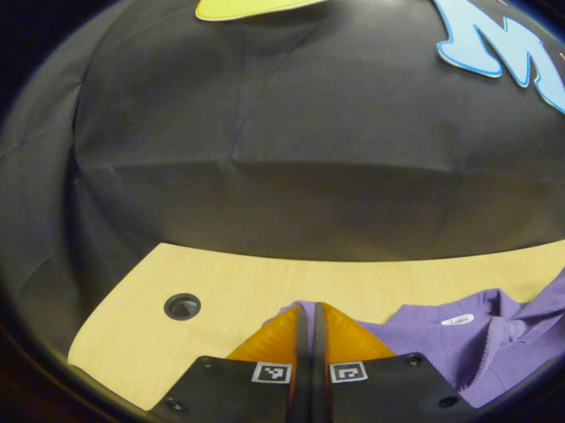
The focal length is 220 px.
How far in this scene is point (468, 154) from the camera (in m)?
0.22

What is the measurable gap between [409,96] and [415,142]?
0.256ft

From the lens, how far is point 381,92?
0.23 meters

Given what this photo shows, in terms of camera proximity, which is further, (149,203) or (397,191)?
(149,203)

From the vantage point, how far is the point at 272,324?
11.4 centimetres

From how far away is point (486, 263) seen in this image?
0.28 meters

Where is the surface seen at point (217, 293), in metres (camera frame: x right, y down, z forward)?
(-0.104, 0.144, 0.303)

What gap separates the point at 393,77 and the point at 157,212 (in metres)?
0.51

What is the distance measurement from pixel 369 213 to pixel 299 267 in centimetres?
15.8

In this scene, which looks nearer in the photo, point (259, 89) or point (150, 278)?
point (259, 89)

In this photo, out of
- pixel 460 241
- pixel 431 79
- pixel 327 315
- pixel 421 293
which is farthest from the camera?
pixel 460 241

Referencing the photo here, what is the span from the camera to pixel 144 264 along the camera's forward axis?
0.34m

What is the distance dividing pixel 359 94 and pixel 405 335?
1.135ft

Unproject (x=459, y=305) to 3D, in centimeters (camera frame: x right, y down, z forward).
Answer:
(25.3, 16.5, 20.8)

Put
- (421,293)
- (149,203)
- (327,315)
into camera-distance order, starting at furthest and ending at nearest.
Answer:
(149,203), (421,293), (327,315)

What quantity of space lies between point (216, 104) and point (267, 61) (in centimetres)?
10.8

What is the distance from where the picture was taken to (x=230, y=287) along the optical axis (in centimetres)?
31.9

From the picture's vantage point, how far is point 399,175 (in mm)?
273

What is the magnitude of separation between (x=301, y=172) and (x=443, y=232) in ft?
0.90

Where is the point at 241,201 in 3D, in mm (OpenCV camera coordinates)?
(-68, -19, 351)

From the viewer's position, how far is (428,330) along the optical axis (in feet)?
0.55

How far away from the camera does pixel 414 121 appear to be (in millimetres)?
231

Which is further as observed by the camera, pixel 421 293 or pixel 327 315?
pixel 421 293
